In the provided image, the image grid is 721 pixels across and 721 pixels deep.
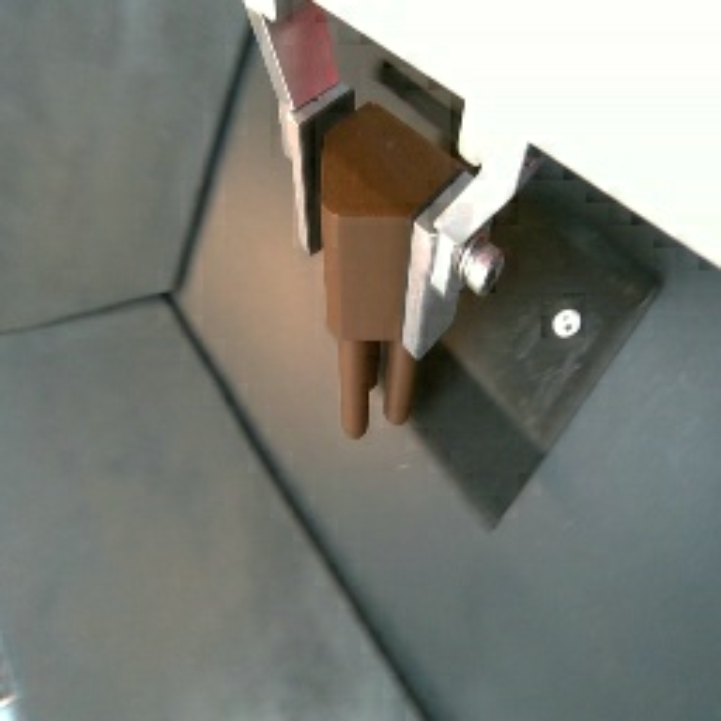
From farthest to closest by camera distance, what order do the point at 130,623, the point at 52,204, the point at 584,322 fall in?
the point at 52,204 → the point at 130,623 → the point at 584,322

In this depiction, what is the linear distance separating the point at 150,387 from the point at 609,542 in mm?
338

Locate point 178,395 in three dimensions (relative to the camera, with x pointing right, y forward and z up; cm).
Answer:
(-14.4, 36.4, -2.2)

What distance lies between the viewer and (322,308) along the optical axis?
301 mm

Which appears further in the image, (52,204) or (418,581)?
(52,204)

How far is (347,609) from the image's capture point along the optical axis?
0.294 meters

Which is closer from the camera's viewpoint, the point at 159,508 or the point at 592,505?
the point at 592,505

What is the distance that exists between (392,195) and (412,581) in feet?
0.704

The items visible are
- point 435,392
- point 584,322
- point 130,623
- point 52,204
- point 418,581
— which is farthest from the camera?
point 52,204

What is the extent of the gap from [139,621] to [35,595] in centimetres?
8.4

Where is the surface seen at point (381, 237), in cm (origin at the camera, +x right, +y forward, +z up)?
(0.8, 11.3, 2.4)

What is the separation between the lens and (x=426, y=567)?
0.885 feet

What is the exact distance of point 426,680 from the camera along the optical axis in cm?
27.7

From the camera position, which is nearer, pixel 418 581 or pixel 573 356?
pixel 573 356

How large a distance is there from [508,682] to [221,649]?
18.3 cm

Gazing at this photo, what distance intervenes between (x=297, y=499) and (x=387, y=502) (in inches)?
3.18

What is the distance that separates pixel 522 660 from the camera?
0.785 feet

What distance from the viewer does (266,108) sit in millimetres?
316

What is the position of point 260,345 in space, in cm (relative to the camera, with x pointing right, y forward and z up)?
(-7.1, 34.1, 0.9)

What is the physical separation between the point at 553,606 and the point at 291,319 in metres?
0.211

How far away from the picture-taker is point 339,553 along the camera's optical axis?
31.1cm

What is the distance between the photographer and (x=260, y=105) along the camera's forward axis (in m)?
0.319

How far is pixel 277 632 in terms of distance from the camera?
29.3 cm
